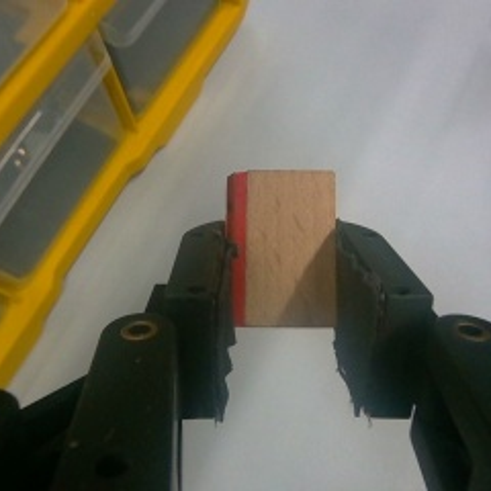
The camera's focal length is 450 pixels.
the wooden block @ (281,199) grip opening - 2 centimeters
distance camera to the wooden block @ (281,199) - 9 centimeters
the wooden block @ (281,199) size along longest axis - 3 centimeters
